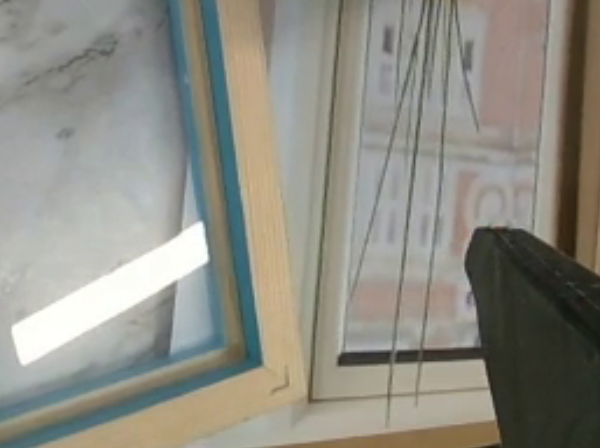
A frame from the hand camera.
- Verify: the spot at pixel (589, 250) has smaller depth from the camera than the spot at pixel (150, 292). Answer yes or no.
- no
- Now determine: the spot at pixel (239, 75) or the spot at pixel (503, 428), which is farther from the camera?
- the spot at pixel (239, 75)
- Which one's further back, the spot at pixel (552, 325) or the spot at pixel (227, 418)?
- the spot at pixel (227, 418)
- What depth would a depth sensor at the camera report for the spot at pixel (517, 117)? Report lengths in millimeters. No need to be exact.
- 373 mm
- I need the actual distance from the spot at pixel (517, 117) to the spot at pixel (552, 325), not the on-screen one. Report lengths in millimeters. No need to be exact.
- 272 mm
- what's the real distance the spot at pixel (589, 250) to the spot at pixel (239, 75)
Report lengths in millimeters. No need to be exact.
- 197 mm
